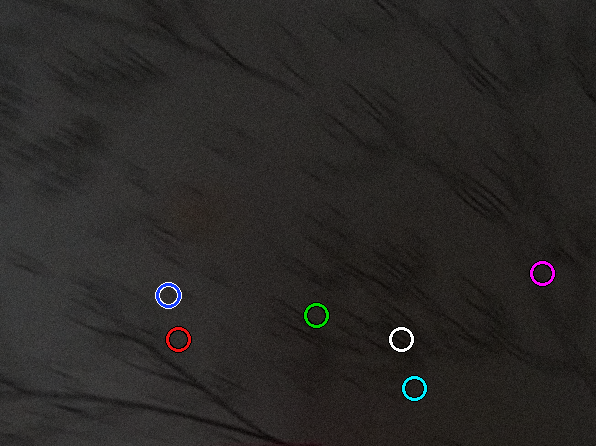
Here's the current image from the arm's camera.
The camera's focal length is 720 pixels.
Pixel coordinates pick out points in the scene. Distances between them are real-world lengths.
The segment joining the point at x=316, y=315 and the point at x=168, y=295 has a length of 2.5 cm.
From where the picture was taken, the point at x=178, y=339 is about 11.8 cm away.
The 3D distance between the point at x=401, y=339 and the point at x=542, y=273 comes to 2.5 cm.
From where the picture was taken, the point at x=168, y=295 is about 11.8 cm away.
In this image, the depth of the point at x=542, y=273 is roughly 11.5 cm.
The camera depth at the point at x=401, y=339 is 11.6 cm.
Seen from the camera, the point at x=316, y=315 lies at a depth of 11.7 cm.
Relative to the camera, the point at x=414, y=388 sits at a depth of 11.6 cm.
